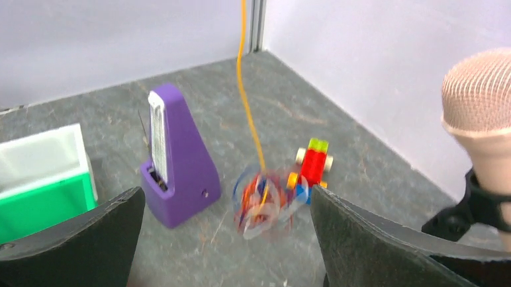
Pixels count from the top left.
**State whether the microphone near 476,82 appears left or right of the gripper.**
Right.

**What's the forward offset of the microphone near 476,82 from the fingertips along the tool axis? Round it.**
6 centimeters.

